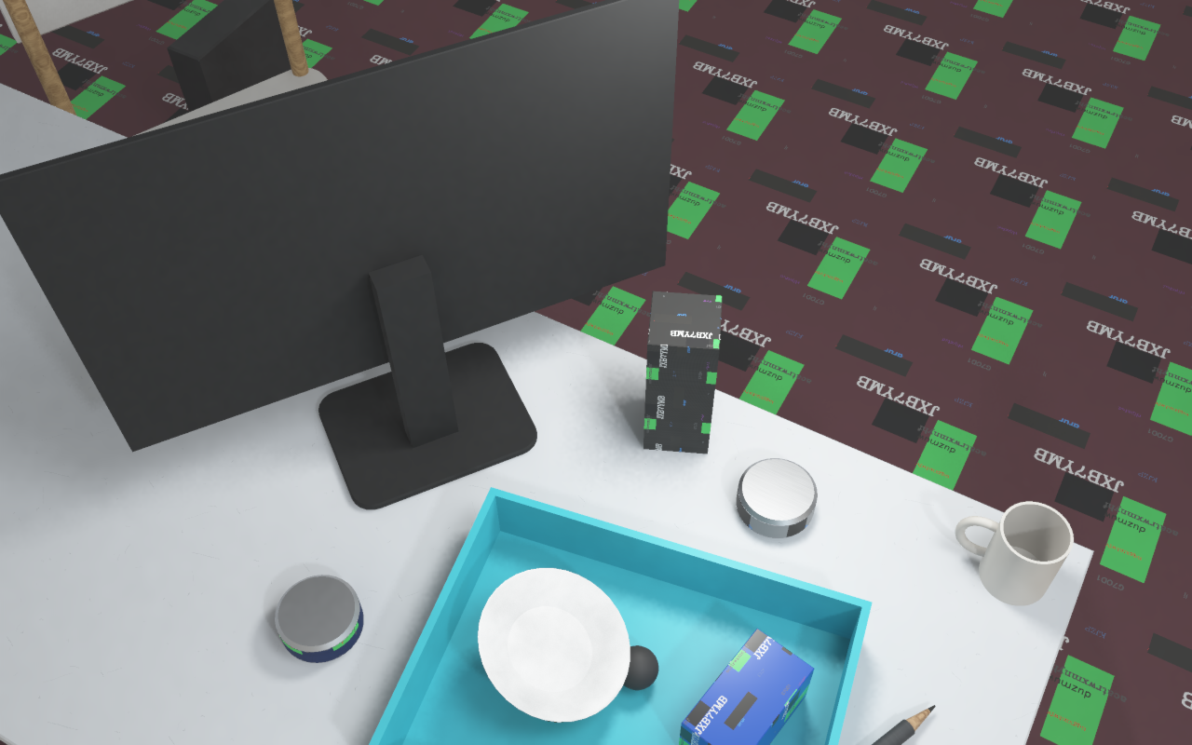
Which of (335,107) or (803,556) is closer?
(335,107)

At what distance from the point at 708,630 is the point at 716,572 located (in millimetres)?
66

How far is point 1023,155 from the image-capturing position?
103.48 inches

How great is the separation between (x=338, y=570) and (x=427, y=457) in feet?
0.525

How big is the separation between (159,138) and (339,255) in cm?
22.1

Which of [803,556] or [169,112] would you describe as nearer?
[803,556]

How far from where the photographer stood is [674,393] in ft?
4.282

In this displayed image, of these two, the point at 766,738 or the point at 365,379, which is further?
the point at 365,379

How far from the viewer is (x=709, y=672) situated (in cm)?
123.0

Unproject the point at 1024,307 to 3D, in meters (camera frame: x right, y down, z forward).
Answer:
(0.825, -0.124, 2.372)

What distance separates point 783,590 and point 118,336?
0.674 m

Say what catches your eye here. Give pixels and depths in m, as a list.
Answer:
- can [776, 497]: 1.315 m
- mug [1030, 540]: 1.293 m

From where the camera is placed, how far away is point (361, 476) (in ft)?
4.480

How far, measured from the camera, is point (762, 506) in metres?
1.309

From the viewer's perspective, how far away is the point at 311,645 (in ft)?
3.992

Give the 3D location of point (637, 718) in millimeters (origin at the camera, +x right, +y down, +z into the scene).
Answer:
(40, 337, 1202)

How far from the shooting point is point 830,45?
9.373 ft

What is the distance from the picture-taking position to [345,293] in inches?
47.13
